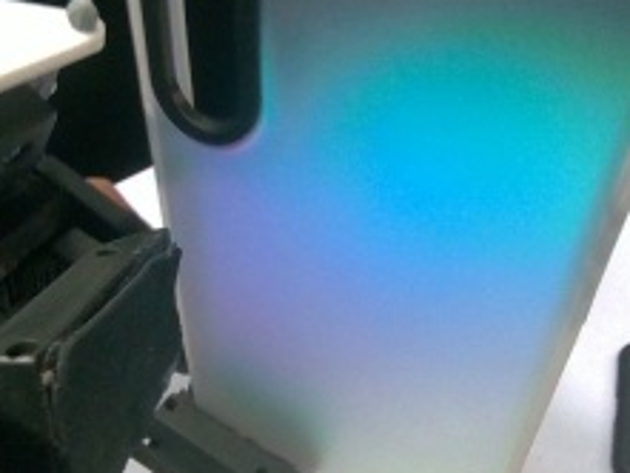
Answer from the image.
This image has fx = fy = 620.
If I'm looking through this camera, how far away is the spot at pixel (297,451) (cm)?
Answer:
15.9 cm
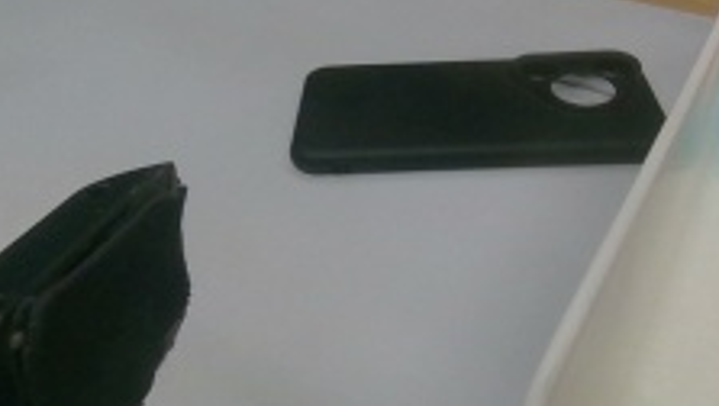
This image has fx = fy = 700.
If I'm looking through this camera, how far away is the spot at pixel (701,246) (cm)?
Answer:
24.5 cm
